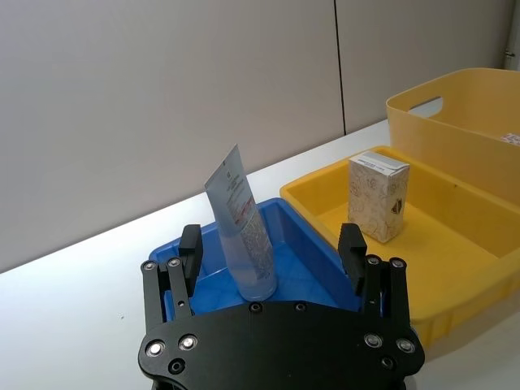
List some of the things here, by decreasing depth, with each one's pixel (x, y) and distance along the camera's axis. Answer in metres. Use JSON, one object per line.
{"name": "yellow plastic tray", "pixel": [481, 106], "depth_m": 0.503}
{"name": "blue plastic tray", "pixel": [307, 268], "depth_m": 0.373}
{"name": "yellow plastic tray", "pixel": [459, 242], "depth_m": 0.365}
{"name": "small patterned box", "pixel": [378, 183], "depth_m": 0.348}
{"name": "clear plastic tube", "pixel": [247, 248], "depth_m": 0.287}

